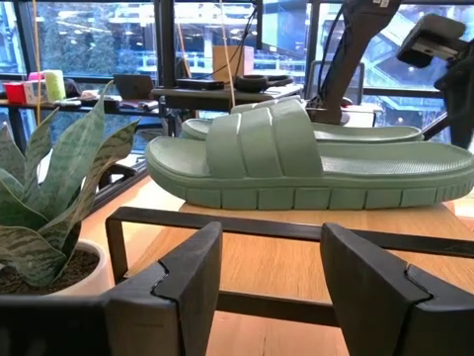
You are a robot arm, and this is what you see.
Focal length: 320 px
**Question:** Looking at a see-through print of this image from behind, is the potted plant to the right or left of the green slide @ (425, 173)?
**Answer:** right

**Question:** After turning this image a quarter turn clockwise, is the green slide below or above the potted plant?
**Answer:** below

